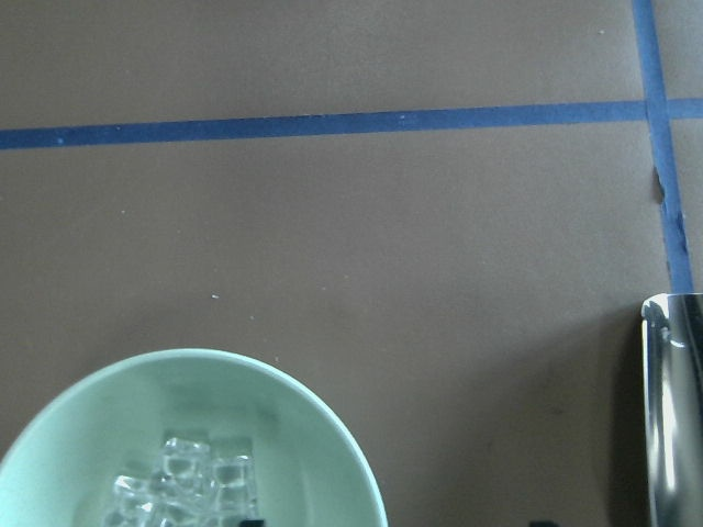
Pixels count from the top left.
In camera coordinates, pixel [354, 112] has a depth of twenty-four centimetres.
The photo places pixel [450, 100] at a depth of twenty-five centimetres.
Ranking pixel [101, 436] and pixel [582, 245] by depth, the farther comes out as pixel [582, 245].
